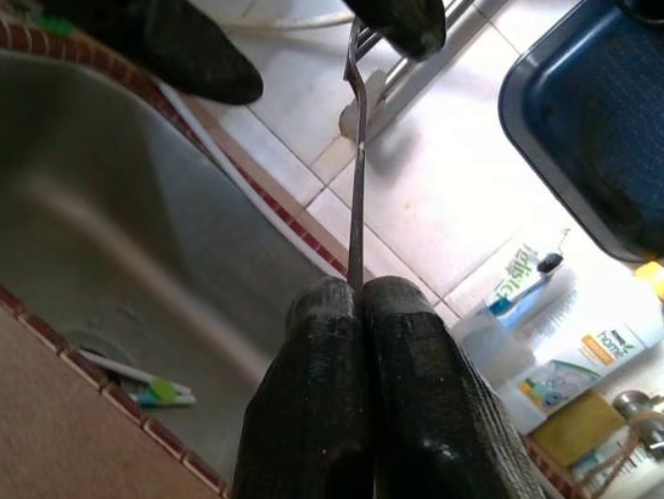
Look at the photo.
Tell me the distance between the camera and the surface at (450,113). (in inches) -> 20.9
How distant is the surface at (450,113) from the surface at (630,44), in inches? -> 6.7
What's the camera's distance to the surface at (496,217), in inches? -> 21.7
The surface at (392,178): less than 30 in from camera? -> yep
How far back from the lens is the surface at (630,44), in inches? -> 17.8
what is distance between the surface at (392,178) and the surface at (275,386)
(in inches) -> 19.8
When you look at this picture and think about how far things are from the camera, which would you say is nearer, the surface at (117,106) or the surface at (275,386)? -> surface at (275,386)
